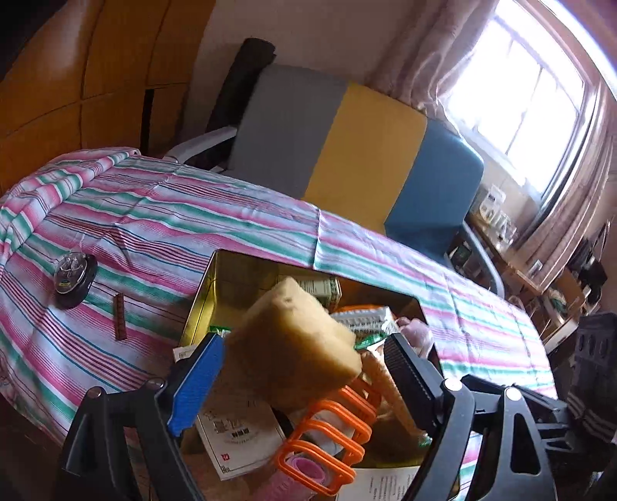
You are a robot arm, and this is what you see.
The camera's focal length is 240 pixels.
At which pixel can you see a striped cloth, and how far away, in meters? (162, 216), 0.32 meters
Is the gold rectangular metal tin at (200, 293) nearer than 0.4 meters to the camera or not? Yes
At which pixel can you see the yellow foam sponge block, and how far away, in meters? (294, 342), 0.12 meters
